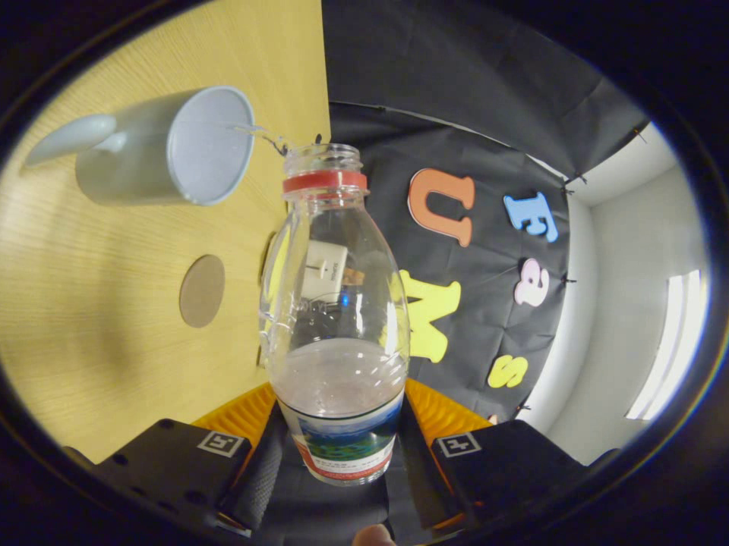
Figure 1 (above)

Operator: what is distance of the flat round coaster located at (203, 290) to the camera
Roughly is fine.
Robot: Its depth is about 306mm.
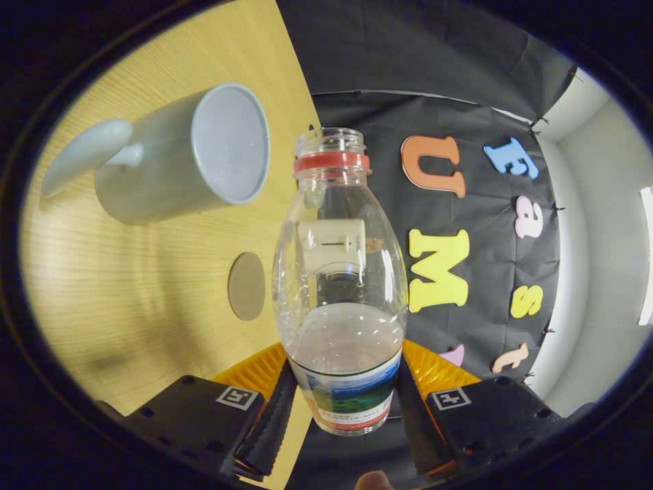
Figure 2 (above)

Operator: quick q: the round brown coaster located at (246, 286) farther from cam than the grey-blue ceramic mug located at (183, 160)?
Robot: Yes
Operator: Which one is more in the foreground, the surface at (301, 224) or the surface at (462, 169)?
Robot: The surface at (301, 224) is nearer the lens.
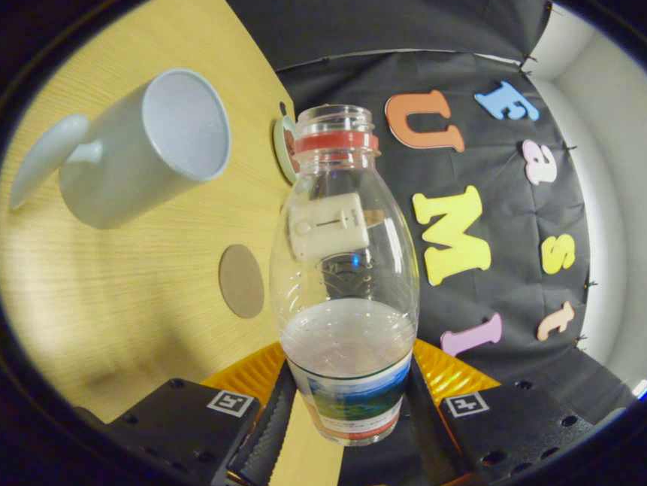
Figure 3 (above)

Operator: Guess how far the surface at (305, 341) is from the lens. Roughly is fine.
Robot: 91mm or so.
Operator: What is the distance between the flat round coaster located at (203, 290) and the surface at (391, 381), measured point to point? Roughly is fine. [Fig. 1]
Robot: 327mm or so.
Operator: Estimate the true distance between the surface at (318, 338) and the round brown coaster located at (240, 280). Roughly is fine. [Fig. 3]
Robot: Best guess: 271mm.
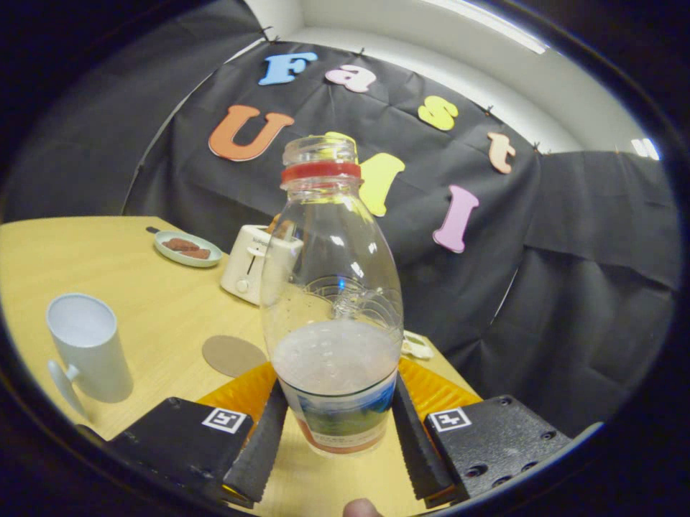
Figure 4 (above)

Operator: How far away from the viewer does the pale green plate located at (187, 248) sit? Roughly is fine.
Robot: The pale green plate located at (187, 248) sits about 576mm away.
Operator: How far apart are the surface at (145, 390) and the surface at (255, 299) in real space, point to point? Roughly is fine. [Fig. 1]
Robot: Around 368mm, point to point.
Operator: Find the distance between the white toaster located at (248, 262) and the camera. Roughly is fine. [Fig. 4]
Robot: Roughly 458mm.
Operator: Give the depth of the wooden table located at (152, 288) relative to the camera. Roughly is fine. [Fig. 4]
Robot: 346mm.
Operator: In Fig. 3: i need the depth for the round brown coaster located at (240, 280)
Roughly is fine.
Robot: Close to 334mm.
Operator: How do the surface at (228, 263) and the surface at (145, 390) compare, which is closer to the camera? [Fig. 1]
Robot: It looks like the surface at (145, 390) is nearer.
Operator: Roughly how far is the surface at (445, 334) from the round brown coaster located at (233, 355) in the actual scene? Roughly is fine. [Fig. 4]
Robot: My estimate is 874mm.
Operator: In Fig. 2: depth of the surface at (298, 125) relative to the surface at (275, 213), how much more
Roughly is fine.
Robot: Roughly 134mm farther from the camera.
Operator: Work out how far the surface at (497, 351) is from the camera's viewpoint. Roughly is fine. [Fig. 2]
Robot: It's 770mm away.
